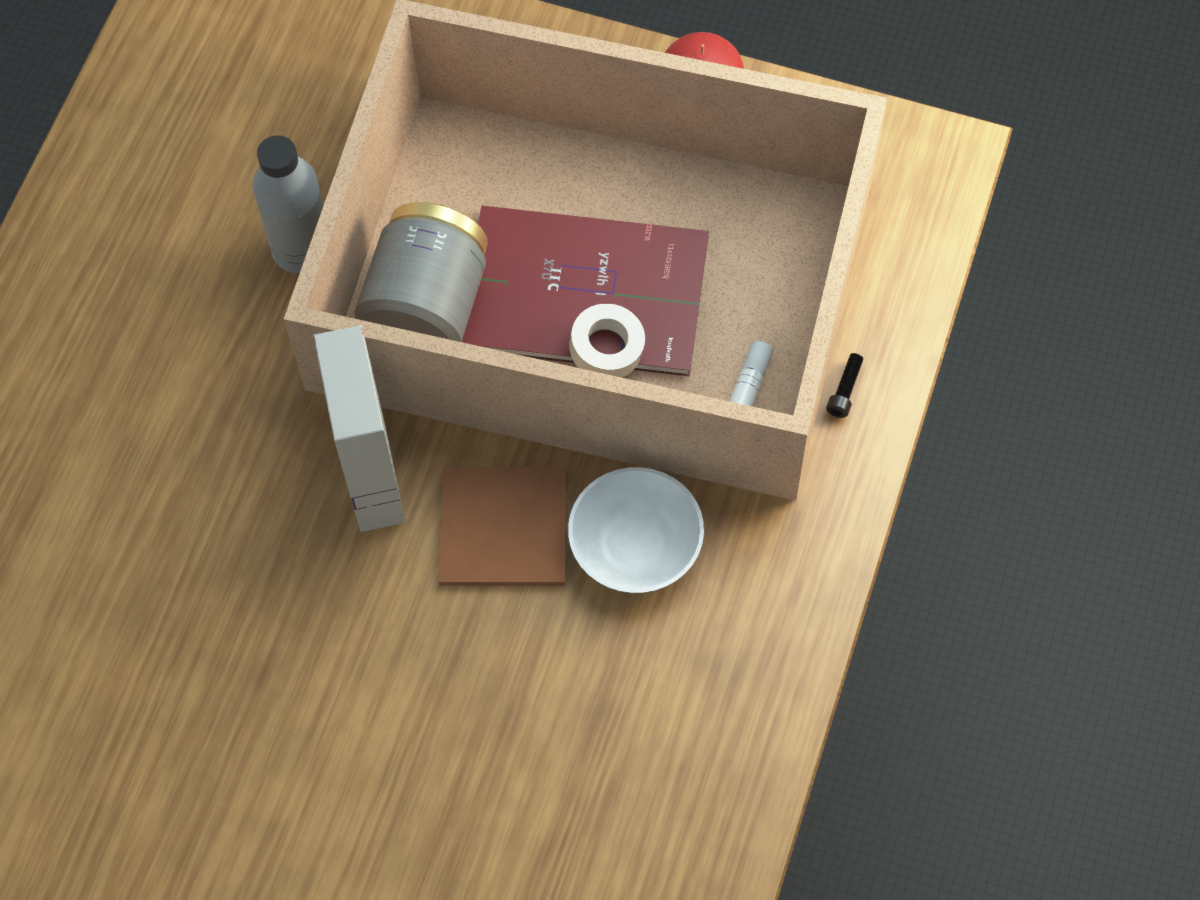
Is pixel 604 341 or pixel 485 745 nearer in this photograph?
pixel 485 745

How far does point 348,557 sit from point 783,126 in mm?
489

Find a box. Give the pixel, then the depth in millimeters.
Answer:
(359, 427), 1579 millimeters

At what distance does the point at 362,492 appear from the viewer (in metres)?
1.663

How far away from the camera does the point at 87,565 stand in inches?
67.70

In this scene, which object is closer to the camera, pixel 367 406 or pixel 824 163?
pixel 367 406

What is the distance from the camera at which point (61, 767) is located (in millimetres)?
1652

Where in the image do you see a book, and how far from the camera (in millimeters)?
(582, 275), 1804 millimeters

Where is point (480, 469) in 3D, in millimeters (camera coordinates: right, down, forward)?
(-93, 15, 1740)

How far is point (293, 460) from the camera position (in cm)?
175.4

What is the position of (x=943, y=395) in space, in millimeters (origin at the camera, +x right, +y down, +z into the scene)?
(389, -62, 2532)

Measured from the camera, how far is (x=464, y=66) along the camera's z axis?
1.833 meters

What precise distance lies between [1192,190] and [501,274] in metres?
1.154

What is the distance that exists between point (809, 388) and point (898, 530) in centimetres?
85.1

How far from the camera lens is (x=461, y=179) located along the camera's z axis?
6.092ft

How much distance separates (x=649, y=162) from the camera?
186.1cm

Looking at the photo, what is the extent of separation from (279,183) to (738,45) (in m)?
1.138

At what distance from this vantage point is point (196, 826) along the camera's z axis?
1.632 m

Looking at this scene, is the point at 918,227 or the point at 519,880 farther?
the point at 918,227
